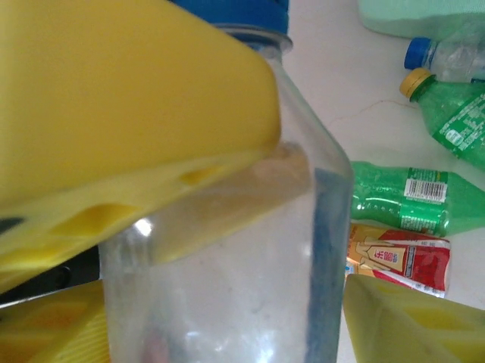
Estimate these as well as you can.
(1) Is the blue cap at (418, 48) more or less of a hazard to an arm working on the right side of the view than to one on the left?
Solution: more
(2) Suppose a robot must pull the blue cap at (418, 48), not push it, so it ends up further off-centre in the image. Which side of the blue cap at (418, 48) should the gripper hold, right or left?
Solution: right
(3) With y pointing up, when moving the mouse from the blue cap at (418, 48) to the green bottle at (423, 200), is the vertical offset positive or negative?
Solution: negative
